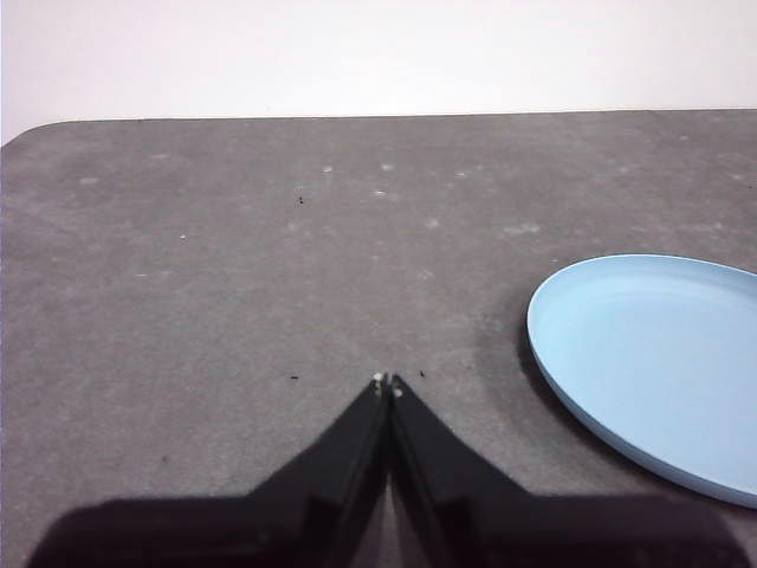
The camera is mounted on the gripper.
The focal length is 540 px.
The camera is 8.3 inches above the tabletop.
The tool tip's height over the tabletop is 4.6 inches.
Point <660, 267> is 0.7 inches above the tabletop.
